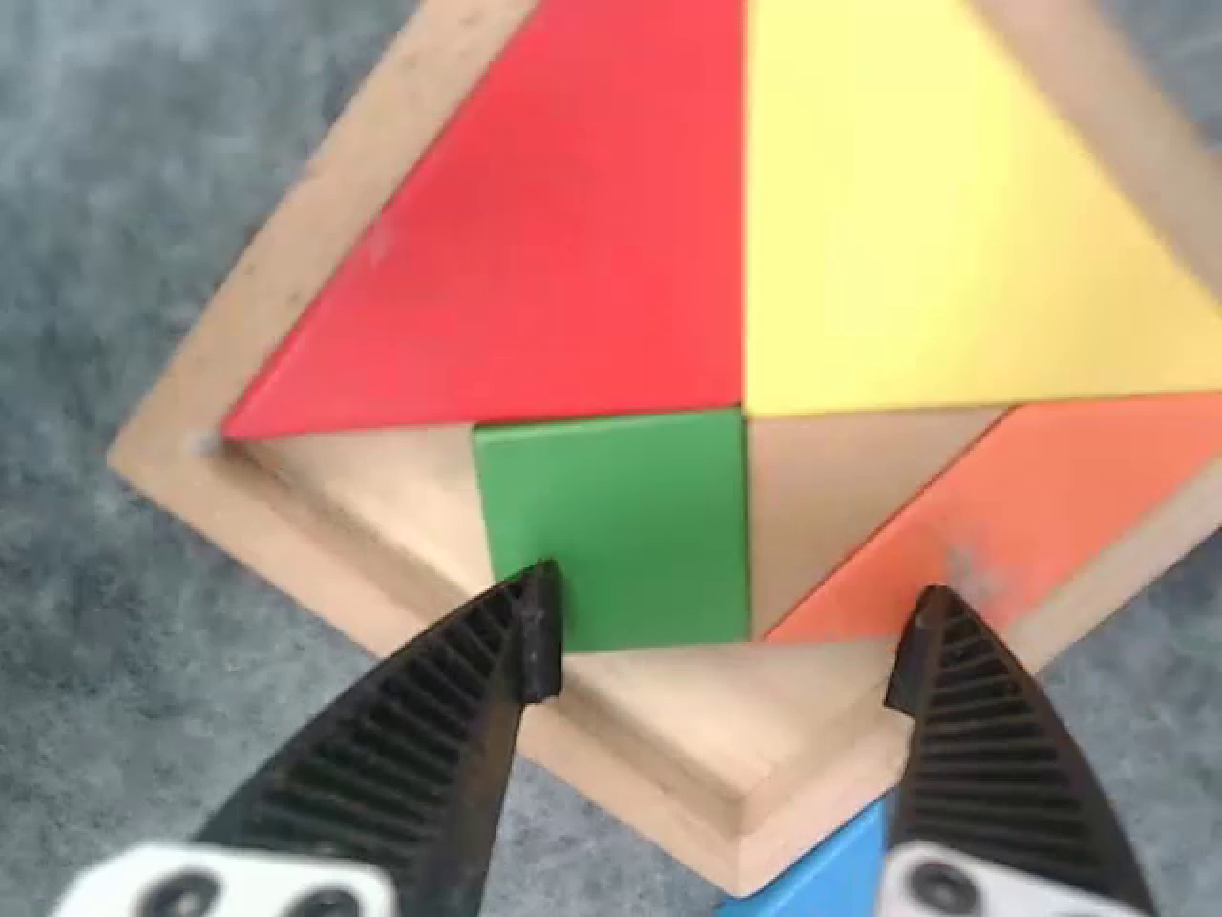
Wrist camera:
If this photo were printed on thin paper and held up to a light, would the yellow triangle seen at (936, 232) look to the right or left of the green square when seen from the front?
right

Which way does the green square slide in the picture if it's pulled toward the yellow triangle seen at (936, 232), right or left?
right

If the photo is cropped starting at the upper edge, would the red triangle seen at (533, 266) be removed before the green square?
yes

